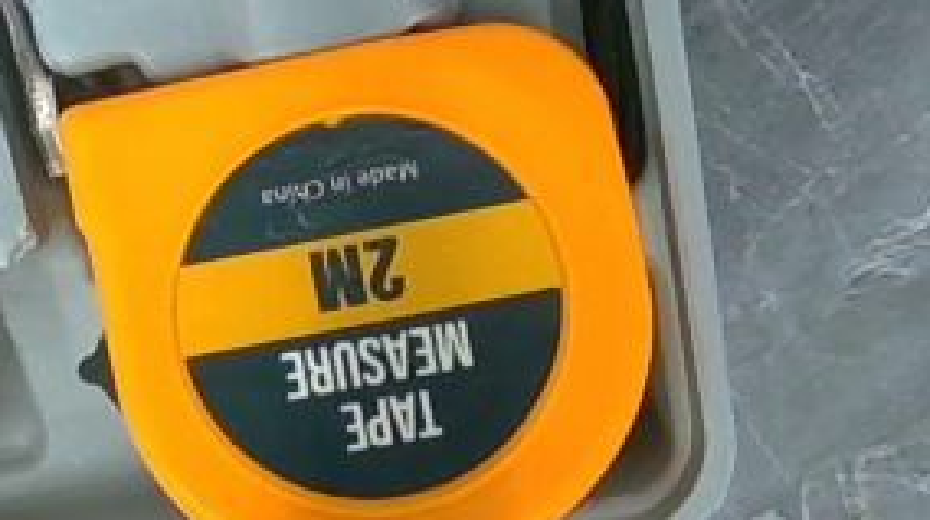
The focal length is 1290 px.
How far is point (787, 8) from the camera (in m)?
0.16
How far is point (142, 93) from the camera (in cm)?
13.6
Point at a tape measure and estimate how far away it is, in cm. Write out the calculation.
Location: (374, 266)
Endpoints: (114, 371), (642, 256)
Size in pixels = √((642 - 114)² + (371 - 256)²) = 540 px
Actual size ≈ 5.7 cm
Depth = focal length × actual size / size in pixels = 1290 × 5.7 / 540 = 13.6 cm
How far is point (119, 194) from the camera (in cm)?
13.5
